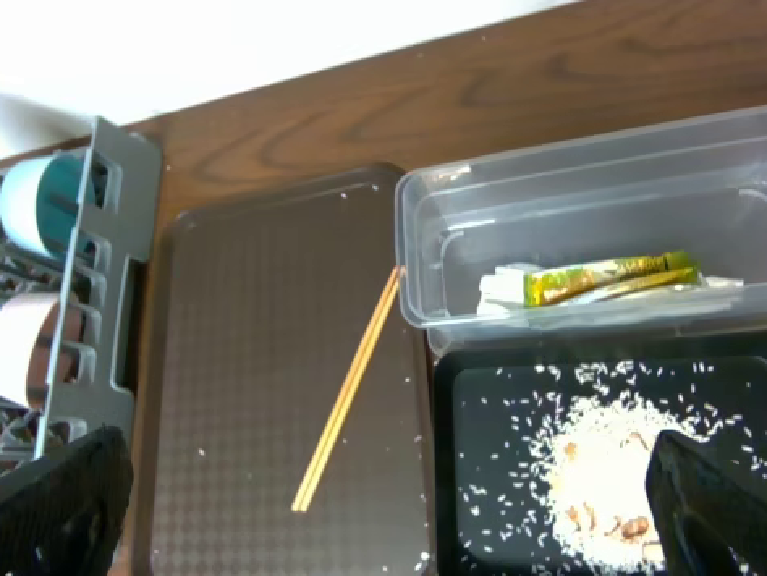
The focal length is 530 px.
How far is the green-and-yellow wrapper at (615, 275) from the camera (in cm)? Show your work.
True size ≈ 13.0 cm
Opposite edges: (524, 291), (693, 263)
Apparent size = √((693 - 524)² + (291 - 263)²) = 171 px
Depth = focal length × true size / apparent size = 530 × 13.0 / 171 = 40.3 cm
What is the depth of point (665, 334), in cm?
42.1
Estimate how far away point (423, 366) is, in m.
0.474
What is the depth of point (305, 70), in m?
0.637
